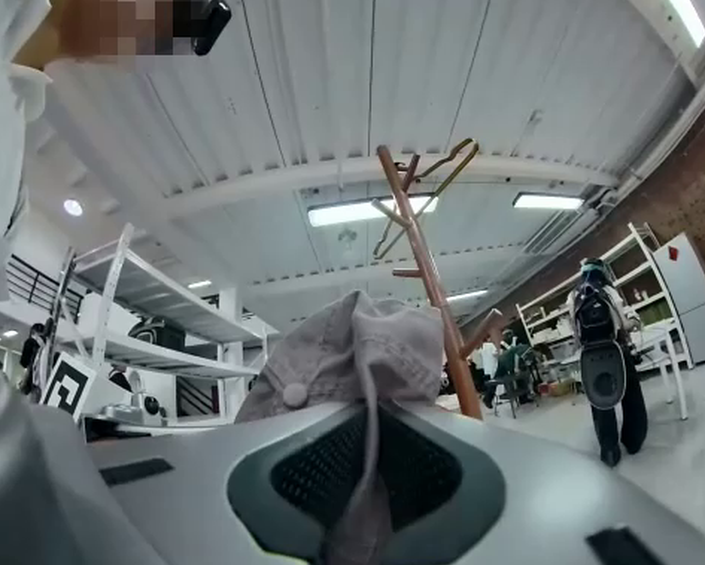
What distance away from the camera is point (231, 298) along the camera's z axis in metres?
2.981

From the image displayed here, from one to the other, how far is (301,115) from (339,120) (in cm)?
28.3

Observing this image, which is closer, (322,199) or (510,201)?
(322,199)

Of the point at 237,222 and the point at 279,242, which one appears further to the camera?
the point at 279,242

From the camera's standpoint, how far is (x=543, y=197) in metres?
1.924

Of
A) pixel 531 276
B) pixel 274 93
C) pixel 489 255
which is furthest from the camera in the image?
pixel 531 276

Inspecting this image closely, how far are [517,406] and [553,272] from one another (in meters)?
2.741

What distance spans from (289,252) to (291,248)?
10.4 centimetres

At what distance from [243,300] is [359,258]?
2.230 m

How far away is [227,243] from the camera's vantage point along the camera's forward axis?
2615mm

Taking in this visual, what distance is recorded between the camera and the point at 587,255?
2660mm

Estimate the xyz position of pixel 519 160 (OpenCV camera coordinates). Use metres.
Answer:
(1.759, -1.351, 1.874)

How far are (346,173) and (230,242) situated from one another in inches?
67.16

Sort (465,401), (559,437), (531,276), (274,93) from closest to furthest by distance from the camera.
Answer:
(465,401) < (274,93) < (559,437) < (531,276)

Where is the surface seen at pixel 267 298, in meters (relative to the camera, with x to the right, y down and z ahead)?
(-1.552, 0.291, 4.023)

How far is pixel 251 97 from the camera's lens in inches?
50.04

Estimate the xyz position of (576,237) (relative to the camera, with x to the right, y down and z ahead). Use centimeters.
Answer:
(407.5, -87.9, 295.3)

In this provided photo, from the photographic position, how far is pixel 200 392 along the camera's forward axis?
190.31 inches

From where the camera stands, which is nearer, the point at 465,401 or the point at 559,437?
the point at 465,401

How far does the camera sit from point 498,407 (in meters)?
3.351

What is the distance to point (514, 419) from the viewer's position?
8.504ft

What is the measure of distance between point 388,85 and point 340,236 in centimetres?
136.7

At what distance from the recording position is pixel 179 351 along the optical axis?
1.365m
